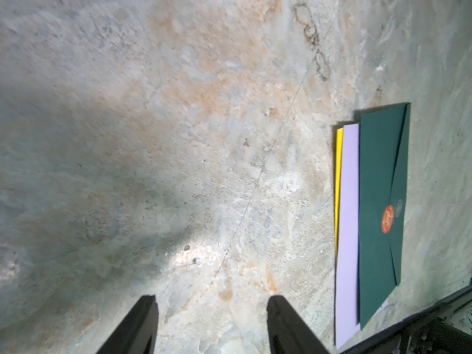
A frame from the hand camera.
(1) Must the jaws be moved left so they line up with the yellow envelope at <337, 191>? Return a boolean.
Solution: false
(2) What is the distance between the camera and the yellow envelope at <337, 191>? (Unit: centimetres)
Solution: Somewhere near 19 centimetres.
